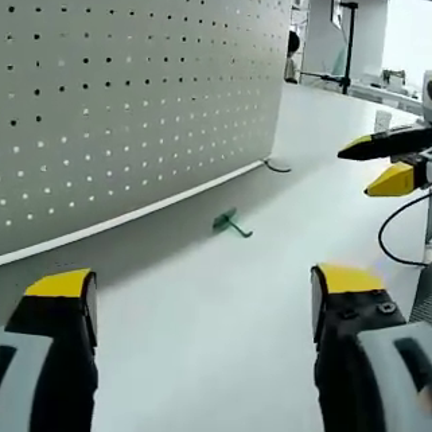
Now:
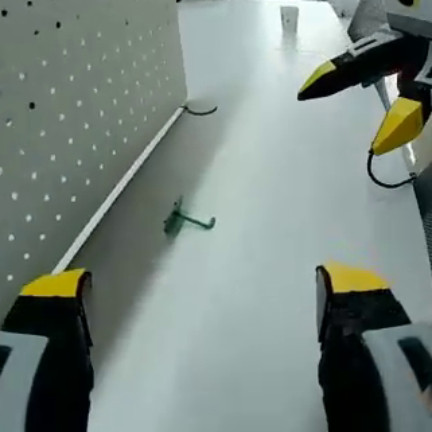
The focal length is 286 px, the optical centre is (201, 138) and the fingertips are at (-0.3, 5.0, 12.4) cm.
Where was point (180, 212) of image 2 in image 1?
[230, 218]
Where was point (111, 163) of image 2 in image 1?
[183, 174]
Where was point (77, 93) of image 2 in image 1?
[184, 112]
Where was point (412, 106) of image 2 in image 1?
[405, 168]
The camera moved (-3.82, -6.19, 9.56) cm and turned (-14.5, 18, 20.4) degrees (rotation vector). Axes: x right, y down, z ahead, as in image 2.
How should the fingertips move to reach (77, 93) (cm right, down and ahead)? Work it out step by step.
Match in image 1: (184, 112)
Lens distortion: too large to triangulate
Estimated depth ≈ 24.8 cm
Right of the camera ≈ -11.7 cm
Down from the camera ≈ -4.3 cm
From the fingertips = (right, down, depth) - fingertips = (-11.7, -4.3, 24.8) - (-0.3, 5.0, 12.4) = (-11.4, -9.3, 12.4) cm
Would closing now pinch that exact spot? no
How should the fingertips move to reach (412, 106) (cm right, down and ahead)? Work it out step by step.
Match in image 1: (405, 168)
Lens distortion: noticeable, but triangulation still works here
With the camera's turn undone = (405, 168) rotated by (14.5, -18, -20.4) degrees = (283, 47)
Parallax in x = 283 - 412 = -129 px
Pixels from centre = 283 - 201 = 82 px
Depth = (focal length · move right - pixels from centre · move ahead) / parallax = (286 · (-3.82) - 82 · 9.56) / (-129) = (-1092.52 - 783.92) / (-129) = -1876.44 / (-129) = 14.5 cm
Right of the camera ≈ 13.4 cm
Down from the camera ≈ -2.0 cm
From the fingertips = (right, down, depth) - fingertips = (13.4, -2.0, 14.5) - (-0.3, 5.0, 12.4) = (13.7, -7.0, 2.1) cm
Would closing now pinch that exact spot? no
